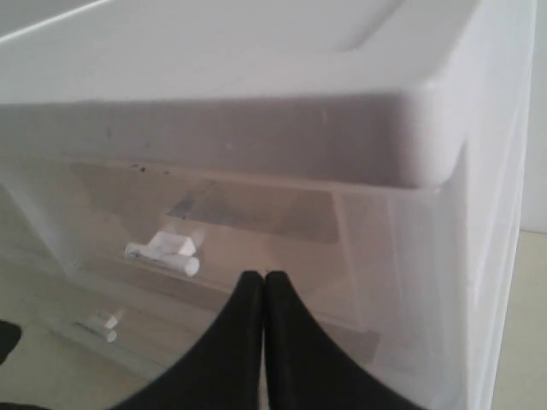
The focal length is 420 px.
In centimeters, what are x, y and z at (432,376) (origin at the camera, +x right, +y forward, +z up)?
(4.6, 12.3, -5.4)

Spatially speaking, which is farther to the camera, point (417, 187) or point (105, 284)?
point (105, 284)

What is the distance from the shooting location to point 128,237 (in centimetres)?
16.2

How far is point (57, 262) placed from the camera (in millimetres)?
206

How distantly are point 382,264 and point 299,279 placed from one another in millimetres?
34

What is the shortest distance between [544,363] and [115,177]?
274mm

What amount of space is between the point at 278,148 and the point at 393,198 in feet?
0.08

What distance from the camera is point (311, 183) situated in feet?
0.27

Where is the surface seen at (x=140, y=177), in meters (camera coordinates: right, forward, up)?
(-0.041, 0.131, 0.004)

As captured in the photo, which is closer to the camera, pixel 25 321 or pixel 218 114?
pixel 218 114

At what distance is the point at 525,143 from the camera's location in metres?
0.30

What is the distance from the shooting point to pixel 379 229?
0.309 feet

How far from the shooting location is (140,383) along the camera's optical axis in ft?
1.04

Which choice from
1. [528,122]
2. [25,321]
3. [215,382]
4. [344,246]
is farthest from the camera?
[25,321]

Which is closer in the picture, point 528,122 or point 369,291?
point 369,291

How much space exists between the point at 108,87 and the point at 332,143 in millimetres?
73

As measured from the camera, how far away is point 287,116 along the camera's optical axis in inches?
2.94

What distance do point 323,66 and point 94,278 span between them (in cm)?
16.7

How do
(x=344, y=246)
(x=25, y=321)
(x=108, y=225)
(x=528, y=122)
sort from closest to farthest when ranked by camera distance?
(x=344, y=246)
(x=108, y=225)
(x=528, y=122)
(x=25, y=321)

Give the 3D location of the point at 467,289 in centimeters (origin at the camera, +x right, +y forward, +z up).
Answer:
(4.9, 10.7, -2.6)

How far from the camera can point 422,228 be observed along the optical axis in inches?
3.43

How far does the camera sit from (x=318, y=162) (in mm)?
76

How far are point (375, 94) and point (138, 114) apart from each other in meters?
0.06
